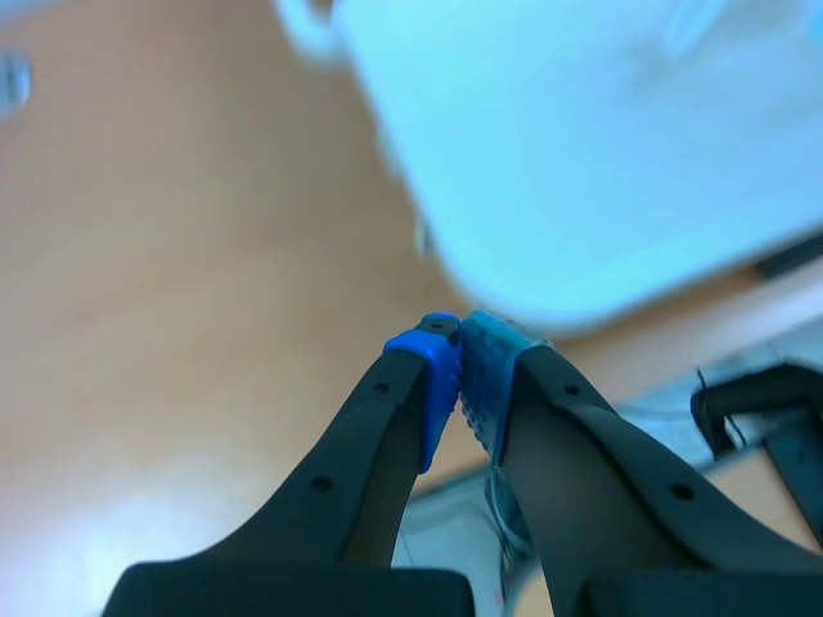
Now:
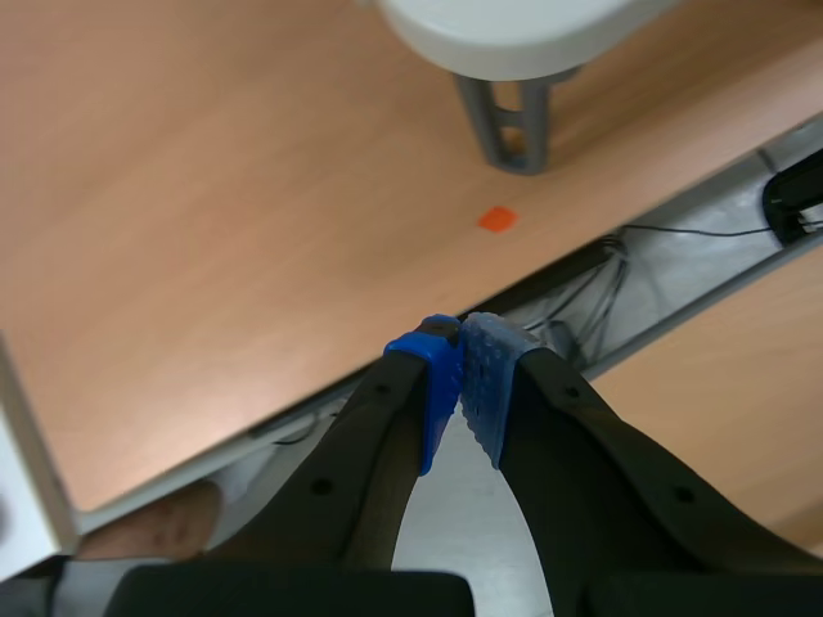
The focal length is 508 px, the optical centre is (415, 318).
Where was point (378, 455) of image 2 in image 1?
on the gripper
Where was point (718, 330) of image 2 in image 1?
hidden
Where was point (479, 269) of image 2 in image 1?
[455, 461]
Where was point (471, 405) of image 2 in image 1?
on the gripper
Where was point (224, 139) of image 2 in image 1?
[234, 314]
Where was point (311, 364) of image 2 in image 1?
hidden
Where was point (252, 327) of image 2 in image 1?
[230, 494]
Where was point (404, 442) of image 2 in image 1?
on the gripper
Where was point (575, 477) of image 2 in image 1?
on the gripper
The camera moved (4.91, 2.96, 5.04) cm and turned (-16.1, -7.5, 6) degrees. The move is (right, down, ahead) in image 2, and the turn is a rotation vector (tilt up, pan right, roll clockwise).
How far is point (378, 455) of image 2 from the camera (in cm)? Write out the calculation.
In image 1: it moves with the camera, so can't triangulate
Estimated depth ≈ 7.6 cm
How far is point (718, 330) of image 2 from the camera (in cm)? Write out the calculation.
In image 1: hidden, so can't triangulate
Estimated depth ≈ 33.7 cm
